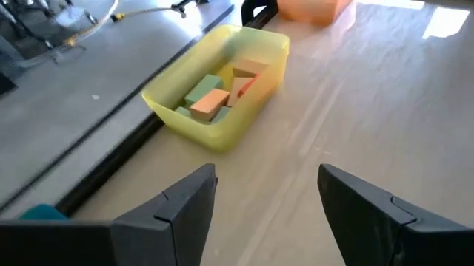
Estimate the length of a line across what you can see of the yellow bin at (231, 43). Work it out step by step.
Physical size ≈ 13.5 cm
Edge pixels: (187, 52), (262, 107)
Apparent size = √((262 - 187)² + (107 - 52)²) = 93 px
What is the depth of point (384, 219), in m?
0.062
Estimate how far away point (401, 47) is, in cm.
38.3
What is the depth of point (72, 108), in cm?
177.3
